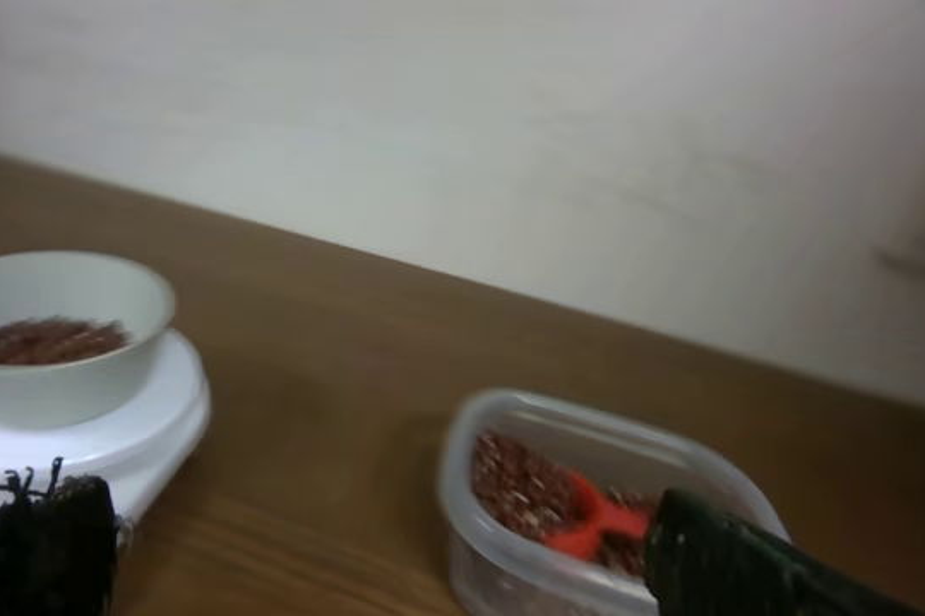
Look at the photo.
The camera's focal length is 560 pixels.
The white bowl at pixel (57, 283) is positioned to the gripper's left.
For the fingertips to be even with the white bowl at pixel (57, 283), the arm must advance 9.3 inches.
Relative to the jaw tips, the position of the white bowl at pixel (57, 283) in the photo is higher.
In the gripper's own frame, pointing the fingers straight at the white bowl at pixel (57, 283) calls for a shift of 8.0 inches left and 2.1 inches down.
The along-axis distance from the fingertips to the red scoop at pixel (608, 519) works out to 5.1 inches.
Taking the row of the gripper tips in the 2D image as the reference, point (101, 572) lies below it.
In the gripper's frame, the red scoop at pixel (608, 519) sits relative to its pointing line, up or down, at 5.3 inches down.
